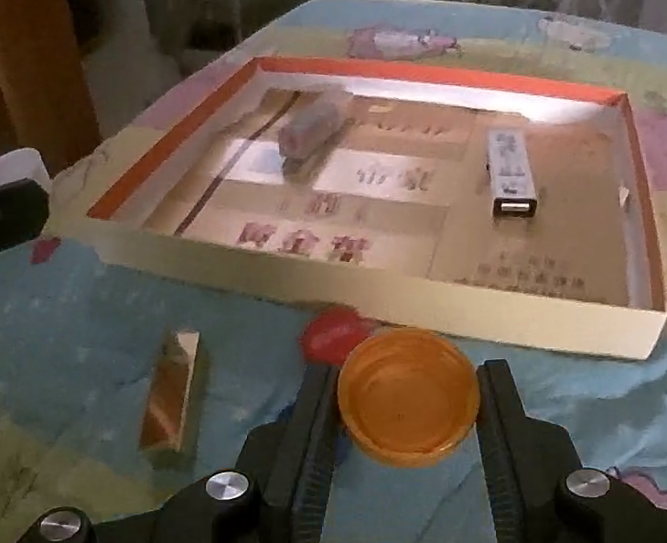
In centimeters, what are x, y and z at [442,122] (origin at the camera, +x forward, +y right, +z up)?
(39.9, 7.9, 10.9)

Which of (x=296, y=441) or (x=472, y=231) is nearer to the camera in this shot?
(x=296, y=441)

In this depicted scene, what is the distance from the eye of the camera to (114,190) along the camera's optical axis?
12.56 inches

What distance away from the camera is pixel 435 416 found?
4.60 inches

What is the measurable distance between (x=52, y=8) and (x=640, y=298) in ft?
1.407

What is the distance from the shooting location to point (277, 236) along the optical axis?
1.044 feet

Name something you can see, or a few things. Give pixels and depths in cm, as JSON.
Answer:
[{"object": "shallow box", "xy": [204, 266], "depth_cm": 28.3}, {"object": "orange cap", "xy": [410, 396], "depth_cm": 12.0}]

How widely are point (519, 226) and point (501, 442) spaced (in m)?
0.233

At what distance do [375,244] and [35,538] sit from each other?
10.04 inches

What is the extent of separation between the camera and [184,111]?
45.1 centimetres

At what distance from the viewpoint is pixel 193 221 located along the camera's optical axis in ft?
1.106

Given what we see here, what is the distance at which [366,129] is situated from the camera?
396 millimetres

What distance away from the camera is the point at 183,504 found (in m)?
0.075

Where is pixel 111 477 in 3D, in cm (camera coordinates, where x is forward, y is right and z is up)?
(21.5, -9.6, -8.7)

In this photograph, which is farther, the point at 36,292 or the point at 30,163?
the point at 36,292

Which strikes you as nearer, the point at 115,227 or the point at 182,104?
the point at 115,227

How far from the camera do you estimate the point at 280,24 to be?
62.7cm

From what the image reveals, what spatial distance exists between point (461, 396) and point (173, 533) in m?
0.069
